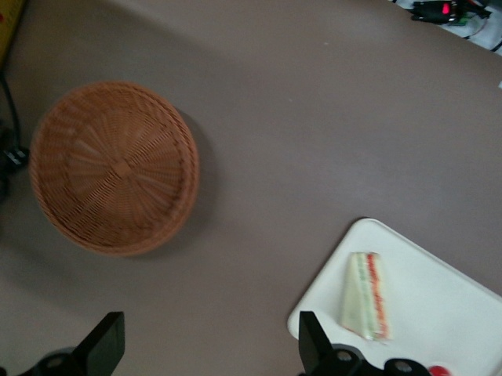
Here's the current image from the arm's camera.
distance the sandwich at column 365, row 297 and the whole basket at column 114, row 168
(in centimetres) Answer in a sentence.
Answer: The vector from the sandwich at column 365, row 297 to the whole basket at column 114, row 168 has a length of 50.3 centimetres.
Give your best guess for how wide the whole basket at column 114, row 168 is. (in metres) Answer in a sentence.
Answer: The whole basket at column 114, row 168 measures 0.284 metres across.
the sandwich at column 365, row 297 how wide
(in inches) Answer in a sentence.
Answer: The sandwich at column 365, row 297 measures 2.9 inches across.
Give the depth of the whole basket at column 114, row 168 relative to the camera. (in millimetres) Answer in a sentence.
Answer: The camera sees the whole basket at column 114, row 168 at a depth of 534 millimetres.
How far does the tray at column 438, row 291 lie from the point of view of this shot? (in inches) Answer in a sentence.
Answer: In this image, the depth of the tray at column 438, row 291 is roughly 21.2 inches.
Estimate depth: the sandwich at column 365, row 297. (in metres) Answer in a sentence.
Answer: The sandwich at column 365, row 297 has a depth from the camera of 0.542 metres.
